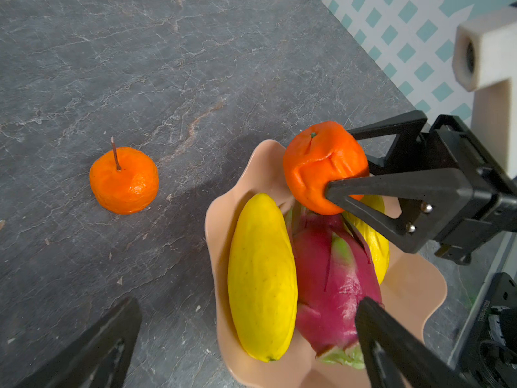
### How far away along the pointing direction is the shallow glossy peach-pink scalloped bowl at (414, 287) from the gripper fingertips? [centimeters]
Roughly 10.0 centimeters ahead of the tips.

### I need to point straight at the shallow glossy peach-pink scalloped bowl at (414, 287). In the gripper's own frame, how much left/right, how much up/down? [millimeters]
You'd move 184 millimeters to the right and 107 millimeters down.

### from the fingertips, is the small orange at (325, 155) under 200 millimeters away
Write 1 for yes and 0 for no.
1

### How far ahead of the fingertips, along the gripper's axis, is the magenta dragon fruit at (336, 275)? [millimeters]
Roughly 62 millimeters.

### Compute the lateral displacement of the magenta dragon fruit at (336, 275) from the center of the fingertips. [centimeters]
It's 7.3 centimeters to the right.

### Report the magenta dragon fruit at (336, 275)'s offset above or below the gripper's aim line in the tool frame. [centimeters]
In the gripper frame, the vertical correction needed to align with the magenta dragon fruit at (336, 275) is 4.7 centimeters down.

